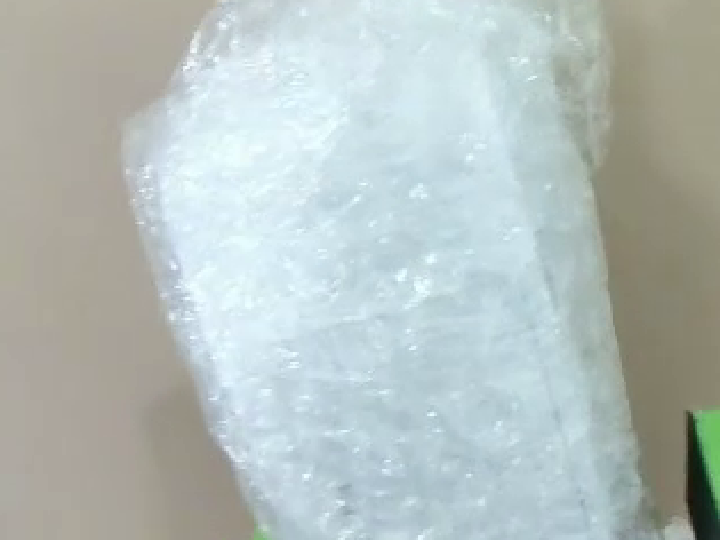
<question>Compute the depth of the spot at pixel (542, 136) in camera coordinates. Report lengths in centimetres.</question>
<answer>9.8 centimetres</answer>
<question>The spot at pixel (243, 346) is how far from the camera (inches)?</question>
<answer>4.3 inches</answer>
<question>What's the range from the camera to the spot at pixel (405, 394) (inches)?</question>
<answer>4.2 inches</answer>
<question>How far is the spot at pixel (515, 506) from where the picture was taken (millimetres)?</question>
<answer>106 millimetres</answer>
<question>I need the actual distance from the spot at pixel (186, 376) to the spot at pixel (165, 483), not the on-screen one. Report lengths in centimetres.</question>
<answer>3.1 centimetres</answer>
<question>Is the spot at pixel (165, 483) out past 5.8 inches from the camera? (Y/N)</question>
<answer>Y</answer>
